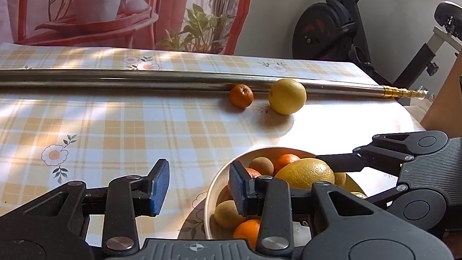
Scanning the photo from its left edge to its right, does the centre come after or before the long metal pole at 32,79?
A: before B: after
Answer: B
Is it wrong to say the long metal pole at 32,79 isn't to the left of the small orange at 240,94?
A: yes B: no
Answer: A
